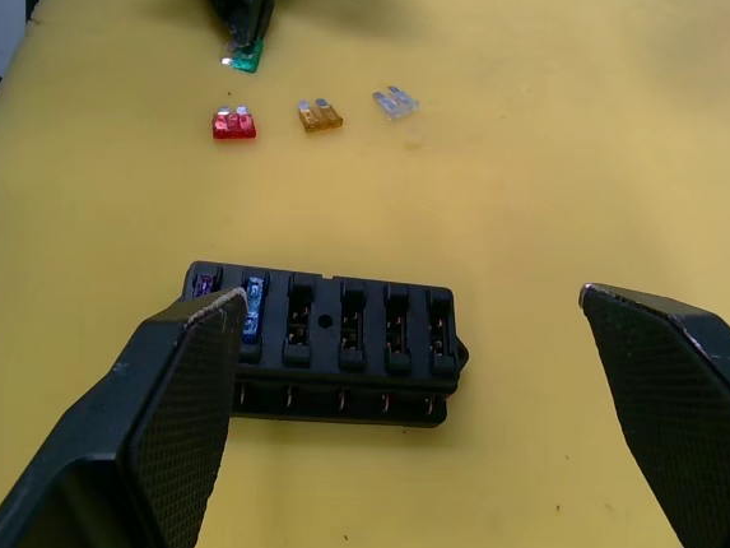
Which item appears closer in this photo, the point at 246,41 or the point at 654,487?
the point at 654,487

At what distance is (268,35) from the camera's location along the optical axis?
254mm

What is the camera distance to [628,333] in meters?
0.086

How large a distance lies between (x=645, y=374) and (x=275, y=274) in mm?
116

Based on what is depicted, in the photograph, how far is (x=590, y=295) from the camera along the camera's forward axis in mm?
101

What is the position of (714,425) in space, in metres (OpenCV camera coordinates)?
(0.047, 0.020, 0.065)

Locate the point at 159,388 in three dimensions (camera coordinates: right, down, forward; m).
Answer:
(-0.026, 0.015, 0.063)

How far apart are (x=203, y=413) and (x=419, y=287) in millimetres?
108

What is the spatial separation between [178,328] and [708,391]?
0.075 m

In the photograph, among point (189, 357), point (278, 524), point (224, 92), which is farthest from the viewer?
point (224, 92)

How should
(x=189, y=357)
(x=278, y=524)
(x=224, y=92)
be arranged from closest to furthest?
(x=189, y=357), (x=278, y=524), (x=224, y=92)

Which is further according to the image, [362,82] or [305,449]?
[362,82]

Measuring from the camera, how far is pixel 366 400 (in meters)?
0.165

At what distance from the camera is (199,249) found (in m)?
0.196

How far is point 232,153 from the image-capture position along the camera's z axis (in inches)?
8.63

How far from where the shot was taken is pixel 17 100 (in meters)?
0.213

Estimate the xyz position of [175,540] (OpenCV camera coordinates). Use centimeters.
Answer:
(-2.6, 3.6, 6.7)

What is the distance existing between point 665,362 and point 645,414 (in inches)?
0.49

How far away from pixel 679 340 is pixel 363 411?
111 millimetres

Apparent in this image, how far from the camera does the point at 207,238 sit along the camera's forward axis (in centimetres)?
19.9

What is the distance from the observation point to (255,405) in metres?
0.159

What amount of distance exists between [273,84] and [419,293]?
0.137m

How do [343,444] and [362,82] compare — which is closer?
[343,444]
